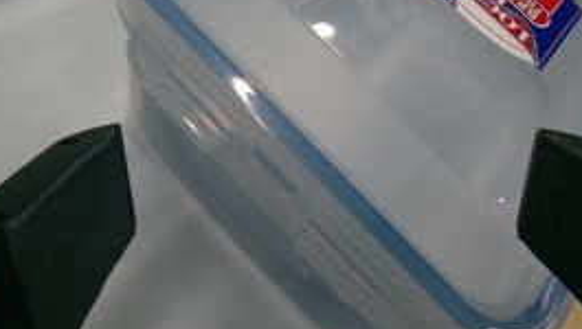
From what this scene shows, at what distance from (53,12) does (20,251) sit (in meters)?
0.124

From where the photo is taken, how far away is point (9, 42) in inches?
6.10

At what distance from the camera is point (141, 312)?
13.2 centimetres

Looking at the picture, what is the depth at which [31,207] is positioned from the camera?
2.82 inches

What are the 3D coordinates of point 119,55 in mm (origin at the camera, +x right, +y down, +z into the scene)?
(-60, -38, 167)

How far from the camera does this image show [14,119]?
14.4 centimetres

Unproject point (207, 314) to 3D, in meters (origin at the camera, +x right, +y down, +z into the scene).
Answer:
(-0.024, 0.043, 0.138)

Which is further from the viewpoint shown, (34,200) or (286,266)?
(286,266)

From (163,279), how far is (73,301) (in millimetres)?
54

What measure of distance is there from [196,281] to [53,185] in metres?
0.072

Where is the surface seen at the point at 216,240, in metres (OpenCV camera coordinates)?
(-0.023, 0.024, 0.149)

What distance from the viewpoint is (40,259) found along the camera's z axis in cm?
7.4

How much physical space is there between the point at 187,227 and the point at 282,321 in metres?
0.041

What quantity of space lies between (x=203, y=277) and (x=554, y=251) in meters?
0.094

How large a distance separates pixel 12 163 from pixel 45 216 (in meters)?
0.077

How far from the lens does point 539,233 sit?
0.097m

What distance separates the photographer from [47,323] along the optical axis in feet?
0.247

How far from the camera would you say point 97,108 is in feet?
0.509

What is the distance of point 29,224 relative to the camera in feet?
0.233
